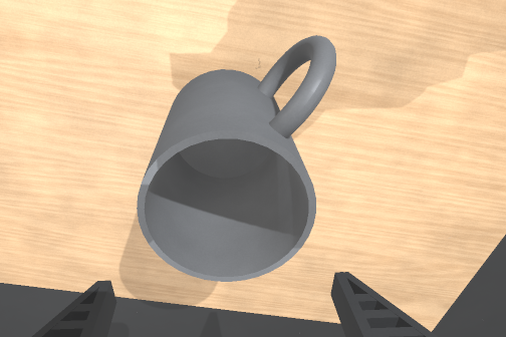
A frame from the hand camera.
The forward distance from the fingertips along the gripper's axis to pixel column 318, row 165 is 0.124 metres.
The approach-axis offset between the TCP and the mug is 0.113 metres.
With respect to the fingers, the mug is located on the right.
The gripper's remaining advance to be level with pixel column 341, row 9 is 0.124 metres.
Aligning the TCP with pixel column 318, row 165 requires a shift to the right.
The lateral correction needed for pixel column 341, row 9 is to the right.
